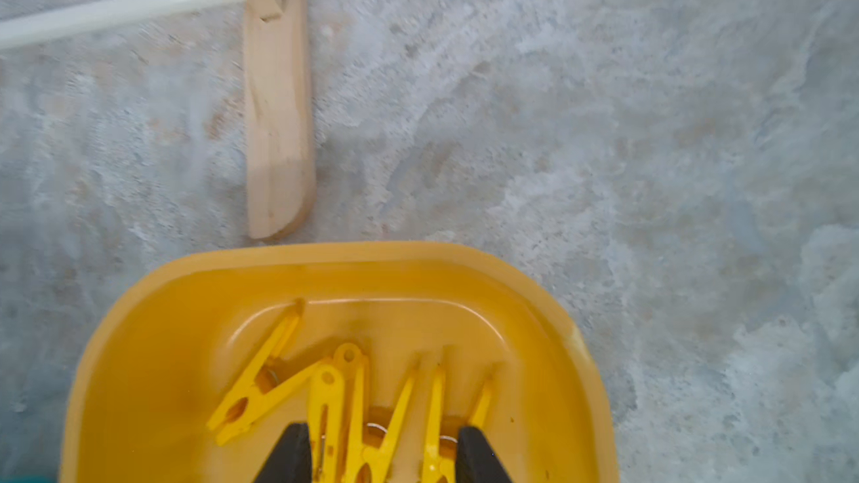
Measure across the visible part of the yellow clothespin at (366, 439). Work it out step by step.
Actual size ≈ 1.9 cm
Edges: (349, 435), (397, 447)
Size in pixels = √((397 − 349)² + (447 − 435)²) = 49 px
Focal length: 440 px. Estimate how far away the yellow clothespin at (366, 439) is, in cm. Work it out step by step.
Depth = focal length × actual size / size in pixels = 440 × 1.9 / 49 = 17.1 cm
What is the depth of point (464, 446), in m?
0.09
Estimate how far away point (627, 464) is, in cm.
17.0
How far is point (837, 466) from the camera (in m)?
0.17
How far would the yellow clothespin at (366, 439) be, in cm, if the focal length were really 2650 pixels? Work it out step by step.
Depth = focal length × actual size / size in pixels = 2650 × 1.9 / 49 = 102.8 cm
